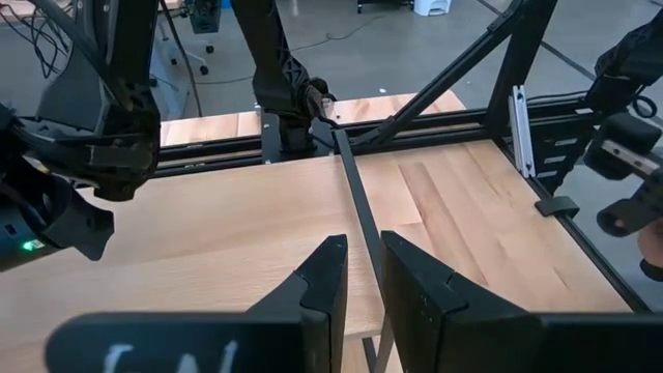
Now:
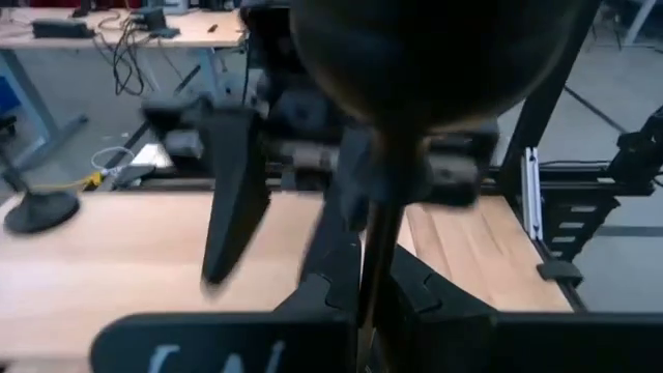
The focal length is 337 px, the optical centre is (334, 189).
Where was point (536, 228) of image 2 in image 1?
[528, 166]
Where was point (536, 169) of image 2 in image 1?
[524, 106]
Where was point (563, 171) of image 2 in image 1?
[543, 106]
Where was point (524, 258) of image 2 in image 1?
[522, 198]
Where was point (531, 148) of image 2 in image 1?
[518, 86]
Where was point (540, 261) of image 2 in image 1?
[537, 199]
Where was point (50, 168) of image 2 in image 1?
out of view
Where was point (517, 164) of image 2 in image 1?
[504, 104]
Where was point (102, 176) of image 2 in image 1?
hidden
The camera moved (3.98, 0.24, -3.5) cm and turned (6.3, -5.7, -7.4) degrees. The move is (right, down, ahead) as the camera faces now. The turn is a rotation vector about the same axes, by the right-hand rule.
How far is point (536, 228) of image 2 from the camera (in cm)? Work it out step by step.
Match in image 1: (528, 166)
Lens distortion: small
With the camera's turn undone = (528, 166) rotated by (-6.3, 5.7, 7.4) degrees = (575, 232)
Shift in x = 575 - 536 = 39 px
Pixels from centre = 575 - 334 = 241 px
Depth = (focal length * move right - pixels from centre * move ahead) / shift = (337 * 3.98 - 241 * (-3.5)) / 39 = (1341.26 - (-843.5)) / 39 = 2184.76 / 39 = 56.0 cm
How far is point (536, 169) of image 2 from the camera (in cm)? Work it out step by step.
Match in image 1: (524, 106)
Lens distortion: small
With the camera's turn undone = (524, 106) rotated by (-6.3, 5.7, 7.4) degrees = (574, 169)
Shift in x = 574 - 536 = 38 px
Pixels from centre = 574 - 334 = 240 px
Depth = (focal length * move right - pixels from centre * move ahead) / shift = (337 * 3.98 - 240 * (-3.5)) / 38 = (1341.26 - (-840)) / 38 = 2181.26 / 38 = 57.4 cm
